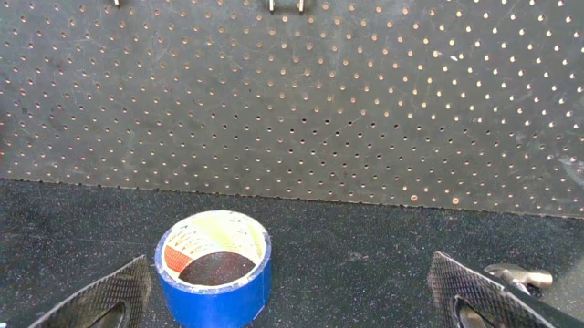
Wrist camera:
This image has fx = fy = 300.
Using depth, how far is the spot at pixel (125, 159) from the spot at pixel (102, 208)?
0.063 metres
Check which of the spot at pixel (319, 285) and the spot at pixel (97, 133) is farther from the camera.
the spot at pixel (97, 133)
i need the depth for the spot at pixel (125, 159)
0.371 metres
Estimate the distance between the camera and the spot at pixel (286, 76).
0.318 metres
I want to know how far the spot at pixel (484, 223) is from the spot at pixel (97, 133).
0.477 metres
